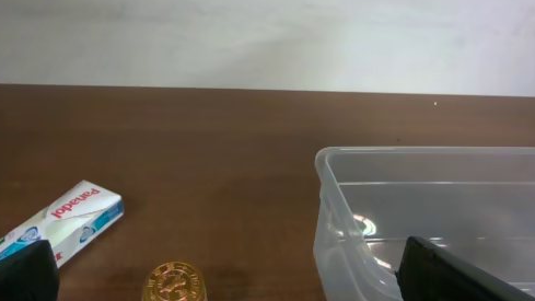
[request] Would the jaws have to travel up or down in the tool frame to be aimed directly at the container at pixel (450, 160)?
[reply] down
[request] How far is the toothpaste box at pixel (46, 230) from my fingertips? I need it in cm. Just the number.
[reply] 25.0
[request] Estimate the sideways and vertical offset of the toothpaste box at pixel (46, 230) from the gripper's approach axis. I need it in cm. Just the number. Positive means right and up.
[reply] -15.2, -12.7
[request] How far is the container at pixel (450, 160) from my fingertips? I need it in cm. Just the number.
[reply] 26.8
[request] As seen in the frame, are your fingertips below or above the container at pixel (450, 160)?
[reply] below
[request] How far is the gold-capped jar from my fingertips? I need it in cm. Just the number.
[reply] 14.7
